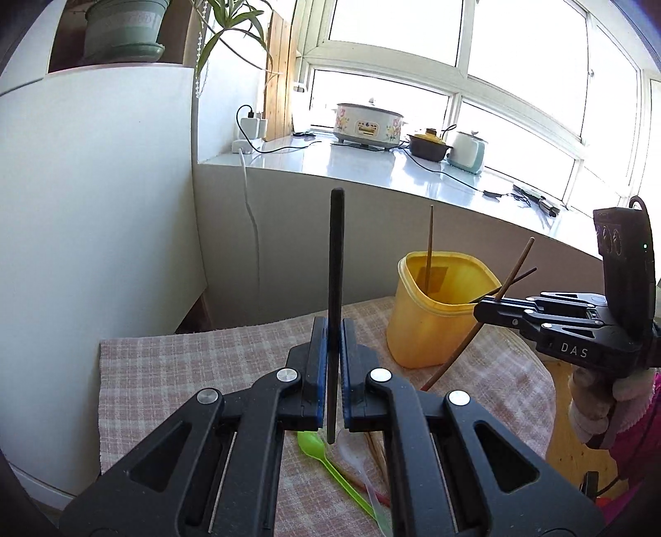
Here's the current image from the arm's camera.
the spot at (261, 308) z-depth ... 60.6 cm
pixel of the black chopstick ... (335, 314)
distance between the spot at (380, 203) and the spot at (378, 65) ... 85.1 cm
